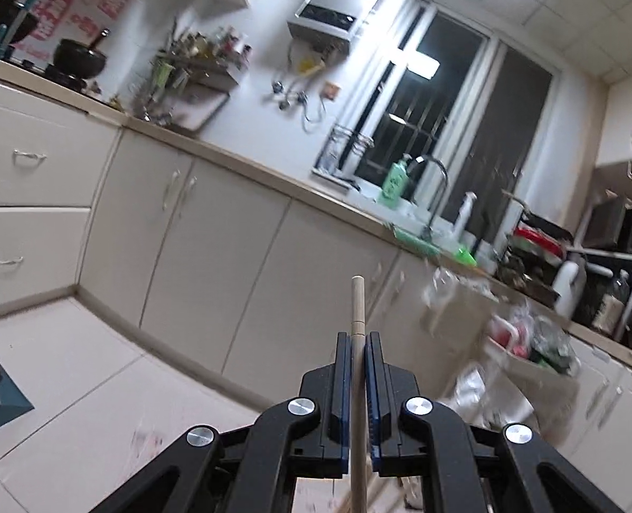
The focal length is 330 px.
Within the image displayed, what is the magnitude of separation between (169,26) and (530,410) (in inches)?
91.72

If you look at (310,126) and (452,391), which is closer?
(452,391)

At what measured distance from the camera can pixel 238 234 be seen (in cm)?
103.0

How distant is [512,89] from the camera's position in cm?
149.4

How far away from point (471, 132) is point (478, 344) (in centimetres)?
122.0

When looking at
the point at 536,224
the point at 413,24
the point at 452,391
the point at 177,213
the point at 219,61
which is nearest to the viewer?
the point at 452,391

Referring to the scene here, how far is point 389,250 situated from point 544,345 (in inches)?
22.50

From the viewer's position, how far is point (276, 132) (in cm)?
152.5

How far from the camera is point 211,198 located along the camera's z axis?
1.027 metres

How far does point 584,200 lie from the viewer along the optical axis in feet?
4.293

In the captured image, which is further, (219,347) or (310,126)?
(310,126)

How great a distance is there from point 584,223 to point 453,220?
30.32 inches

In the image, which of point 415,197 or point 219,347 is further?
point 415,197

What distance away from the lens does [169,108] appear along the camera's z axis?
139.3 cm

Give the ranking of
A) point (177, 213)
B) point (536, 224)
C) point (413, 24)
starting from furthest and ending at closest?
point (413, 24) → point (536, 224) → point (177, 213)

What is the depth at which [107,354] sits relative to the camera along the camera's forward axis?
96.1 cm

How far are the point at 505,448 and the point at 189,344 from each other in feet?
3.912

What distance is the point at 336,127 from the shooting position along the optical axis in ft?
5.019

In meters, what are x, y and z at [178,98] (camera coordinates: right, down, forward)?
(-0.718, -0.796, 1.413)

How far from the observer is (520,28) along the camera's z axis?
1.319m

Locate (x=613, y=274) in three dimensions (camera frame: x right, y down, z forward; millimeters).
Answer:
(1195, 69, 902)

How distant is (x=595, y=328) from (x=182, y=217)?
60.49 inches

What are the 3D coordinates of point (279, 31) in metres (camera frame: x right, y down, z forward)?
(-0.237, -1.220, 1.458)
